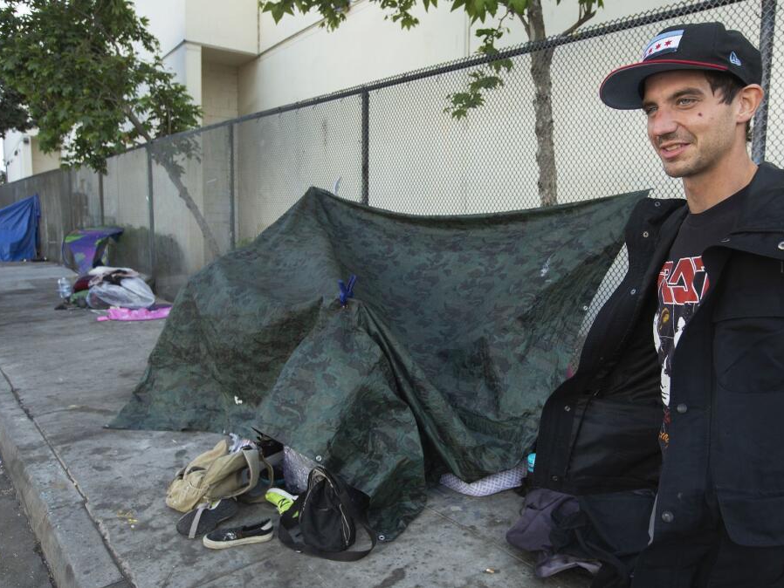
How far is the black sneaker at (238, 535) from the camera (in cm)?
291.8
